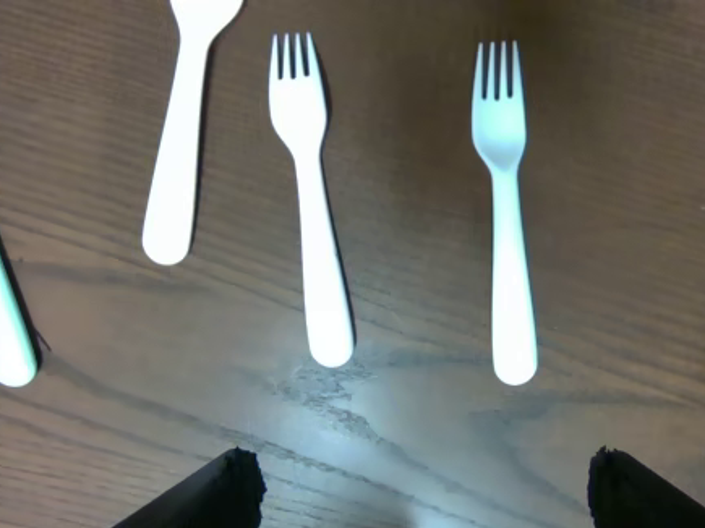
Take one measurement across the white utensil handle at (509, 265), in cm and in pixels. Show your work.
True span ≈ 10.5 cm
Edge pixels: (505, 174), (516, 384)
Span in pixels = √((516 − 505)² + (384 − 174)²) = 210 px
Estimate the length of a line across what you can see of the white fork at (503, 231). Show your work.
True span ≈ 16.6 cm
Edge pixels: (494, 42), (512, 384)
Span in pixels = √((512 − 494)² + (384 − 42)²) = 342 px
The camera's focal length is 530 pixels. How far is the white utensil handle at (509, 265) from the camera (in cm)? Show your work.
Depth = focal length × true span / span in pixels = 530 × 10.5 / 210 = 26.5 cm
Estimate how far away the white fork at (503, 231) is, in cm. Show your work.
Depth = focal length × true span / span in pixels = 530 × 16.6 / 342 = 25.7 cm
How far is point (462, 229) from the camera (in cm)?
25.8
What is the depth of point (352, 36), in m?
0.246
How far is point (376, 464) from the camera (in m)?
0.273
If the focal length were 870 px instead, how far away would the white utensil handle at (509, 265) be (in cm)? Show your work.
Depth = focal length × true span / span in pixels = 870 × 10.5 / 210 = 43.5 cm
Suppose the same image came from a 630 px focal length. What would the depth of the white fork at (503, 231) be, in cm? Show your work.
Depth = focal length × true span / span in pixels = 630 × 16.6 / 342 = 30.6 cm
